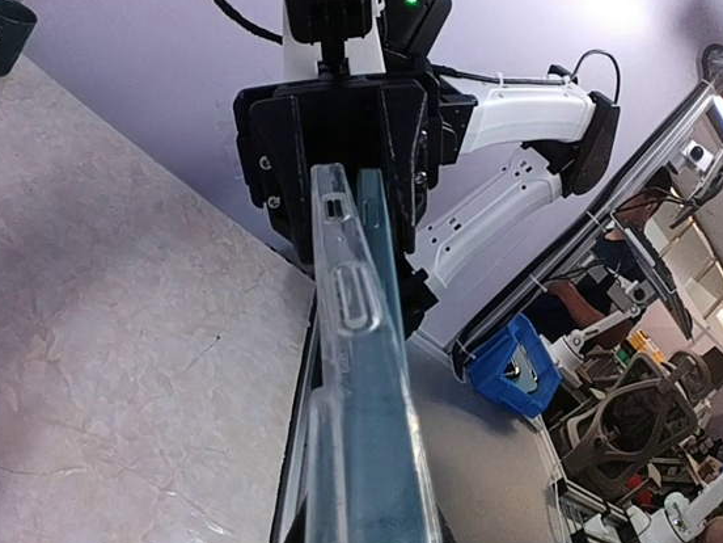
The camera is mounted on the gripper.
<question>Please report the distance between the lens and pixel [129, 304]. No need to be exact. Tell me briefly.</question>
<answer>In this image, the depth of pixel [129, 304] is roughly 15 inches.</answer>
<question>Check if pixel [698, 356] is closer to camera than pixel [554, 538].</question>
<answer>no</answer>
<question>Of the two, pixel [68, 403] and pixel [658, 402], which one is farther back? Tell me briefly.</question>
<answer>Between pixel [68, 403] and pixel [658, 402], the object deeper in the scene is pixel [658, 402].</answer>
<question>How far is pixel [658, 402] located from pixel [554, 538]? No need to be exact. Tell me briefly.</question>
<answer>As the crow flies, pixel [658, 402] to pixel [554, 538] is 65 inches.</answer>
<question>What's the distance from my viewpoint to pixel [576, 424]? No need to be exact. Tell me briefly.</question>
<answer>Pixel [576, 424] lies at roughly 82 inches from the camera.</answer>
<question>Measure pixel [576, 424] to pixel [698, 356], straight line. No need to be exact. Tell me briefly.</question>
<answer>From pixel [576, 424] to pixel [698, 356] it is 27 inches.</answer>
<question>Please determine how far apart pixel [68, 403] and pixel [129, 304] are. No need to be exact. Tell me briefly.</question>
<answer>The Euclidean distance from pixel [68, 403] to pixel [129, 304] measures 5 inches.</answer>
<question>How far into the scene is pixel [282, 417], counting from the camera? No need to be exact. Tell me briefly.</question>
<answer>Pixel [282, 417] is at a depth of 17 inches.</answer>
